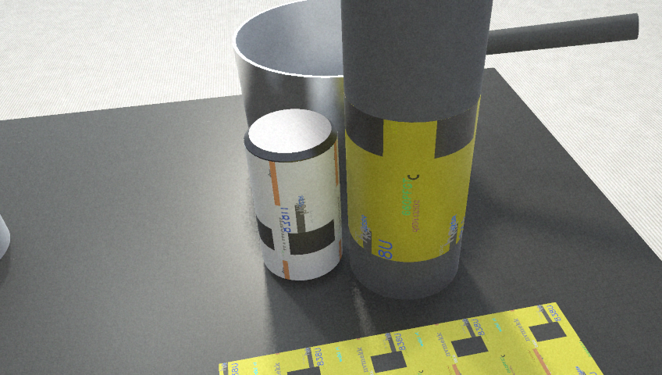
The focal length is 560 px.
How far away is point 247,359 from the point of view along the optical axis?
369 millimetres

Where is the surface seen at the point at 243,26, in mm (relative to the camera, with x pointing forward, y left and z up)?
(571, 89, 164)

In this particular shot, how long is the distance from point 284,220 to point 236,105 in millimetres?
312

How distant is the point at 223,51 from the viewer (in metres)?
2.725

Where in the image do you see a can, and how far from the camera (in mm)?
[296, 192], 385 mm

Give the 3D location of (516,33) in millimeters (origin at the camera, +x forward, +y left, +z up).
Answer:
(497, -164, 136)

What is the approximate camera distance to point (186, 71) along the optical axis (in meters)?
2.563

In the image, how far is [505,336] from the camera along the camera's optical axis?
14.73 inches

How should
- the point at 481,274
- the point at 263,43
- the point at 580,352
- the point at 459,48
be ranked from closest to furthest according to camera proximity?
the point at 459,48 < the point at 580,352 < the point at 481,274 < the point at 263,43

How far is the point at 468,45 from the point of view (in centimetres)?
30.9

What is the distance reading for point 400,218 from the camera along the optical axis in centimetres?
37.6

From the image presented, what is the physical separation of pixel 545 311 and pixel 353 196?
0.155m

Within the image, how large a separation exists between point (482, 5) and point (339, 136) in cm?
22.4

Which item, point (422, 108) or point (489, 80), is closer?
point (422, 108)

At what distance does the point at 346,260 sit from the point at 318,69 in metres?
0.294

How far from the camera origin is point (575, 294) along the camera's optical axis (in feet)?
1.380

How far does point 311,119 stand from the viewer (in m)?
0.402

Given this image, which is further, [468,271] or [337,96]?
[337,96]
